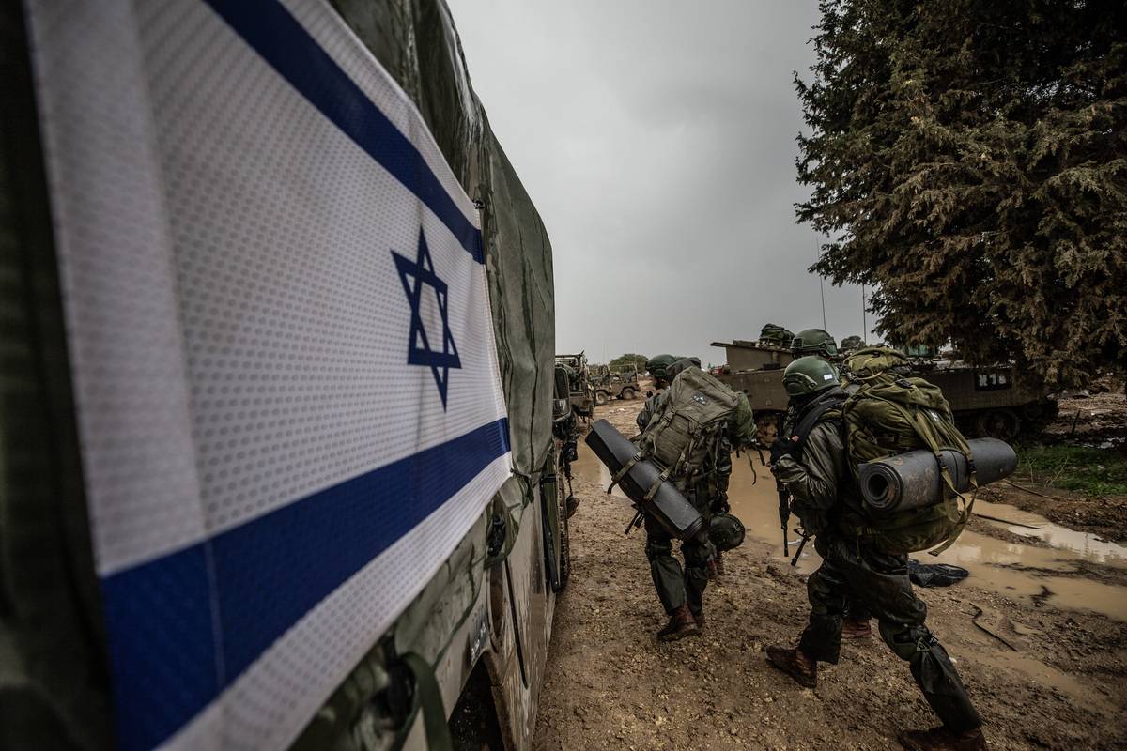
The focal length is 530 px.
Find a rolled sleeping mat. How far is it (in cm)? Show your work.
Location: (926, 476)
Edge pixels: (861, 491), (1016, 455)
Size in the image = √((1016 − 861)² + (491 − 455)²) = 159 px
True size ≈ 54.5 cm
Depth = focal length × true size / size in the image = 530 × 54.5 / 159 = 181.7 cm
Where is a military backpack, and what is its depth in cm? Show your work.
Location: (901, 433)
Edge pixels: (873, 347), (934, 552)
Size in the image = √((934 − 873)² + (552 − 347)²) = 214 px
True size ≈ 78.7 cm
Depth = focal length × true size / size in the image = 530 × 78.7 / 214 = 194.9 cm
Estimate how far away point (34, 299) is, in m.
0.59
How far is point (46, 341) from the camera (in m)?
0.59
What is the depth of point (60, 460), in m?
0.59
